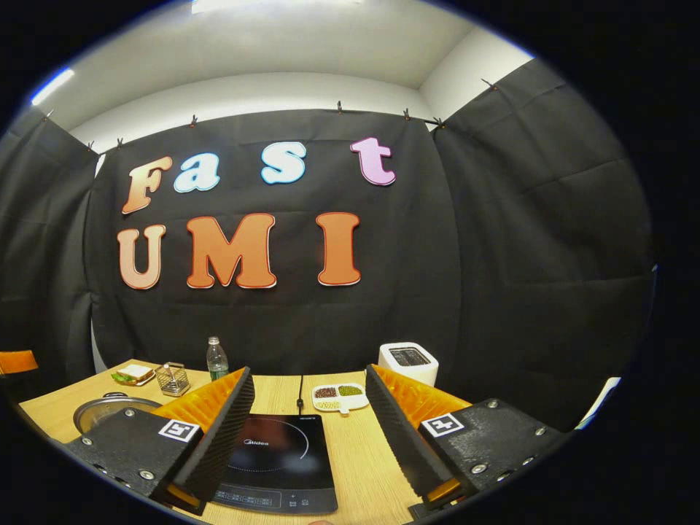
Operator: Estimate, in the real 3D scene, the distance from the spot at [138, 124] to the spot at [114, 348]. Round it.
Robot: 172 cm.
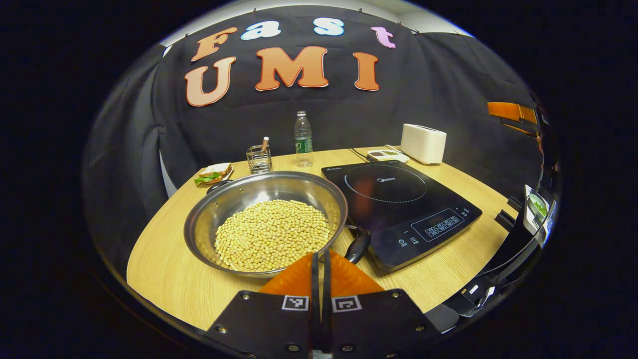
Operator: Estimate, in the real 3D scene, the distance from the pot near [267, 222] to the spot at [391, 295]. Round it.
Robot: 26 cm.
